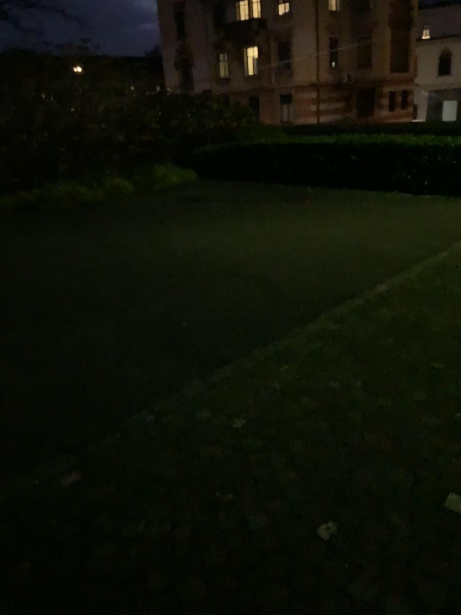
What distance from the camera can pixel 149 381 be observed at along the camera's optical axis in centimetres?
288

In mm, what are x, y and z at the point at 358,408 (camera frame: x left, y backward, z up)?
(-621, -2494, -521)

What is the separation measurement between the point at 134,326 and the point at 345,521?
219 cm

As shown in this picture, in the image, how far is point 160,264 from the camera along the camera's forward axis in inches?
196

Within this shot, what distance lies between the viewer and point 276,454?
7.25 ft

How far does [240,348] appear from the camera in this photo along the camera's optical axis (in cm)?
320

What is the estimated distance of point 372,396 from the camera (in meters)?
2.58

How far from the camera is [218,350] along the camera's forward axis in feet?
10.5

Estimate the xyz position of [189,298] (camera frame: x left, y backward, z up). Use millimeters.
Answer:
(317, -4102, 23)

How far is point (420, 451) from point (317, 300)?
73.0 inches

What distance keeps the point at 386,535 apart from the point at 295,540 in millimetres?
311

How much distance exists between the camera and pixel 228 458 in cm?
220

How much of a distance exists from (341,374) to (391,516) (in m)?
1.04

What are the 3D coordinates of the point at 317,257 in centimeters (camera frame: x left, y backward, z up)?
(-84, -493, 42)

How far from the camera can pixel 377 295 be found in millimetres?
3914

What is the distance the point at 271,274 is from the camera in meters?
4.54

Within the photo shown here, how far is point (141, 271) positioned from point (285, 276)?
4.44 feet
